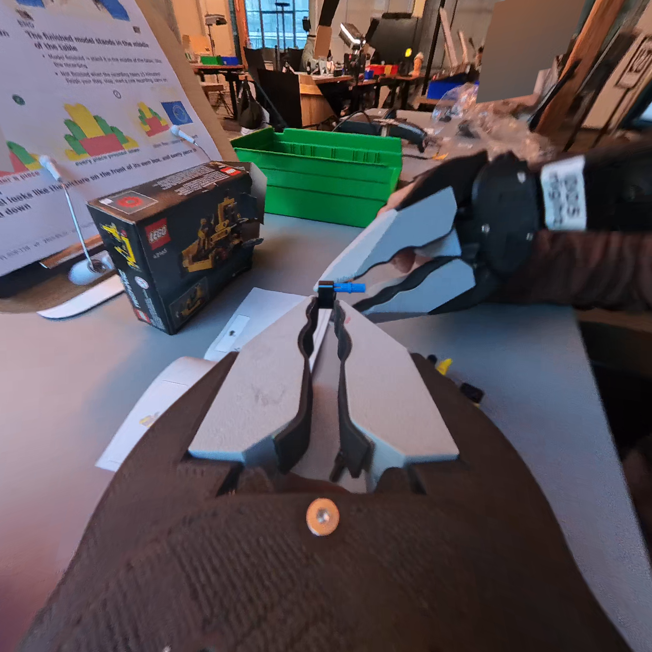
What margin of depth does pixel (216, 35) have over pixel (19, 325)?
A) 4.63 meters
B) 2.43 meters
A
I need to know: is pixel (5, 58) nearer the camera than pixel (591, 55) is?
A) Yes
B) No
A
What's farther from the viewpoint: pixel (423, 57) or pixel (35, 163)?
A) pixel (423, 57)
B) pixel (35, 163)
A
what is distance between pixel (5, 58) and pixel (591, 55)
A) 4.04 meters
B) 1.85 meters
A
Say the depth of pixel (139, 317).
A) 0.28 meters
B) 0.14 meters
A
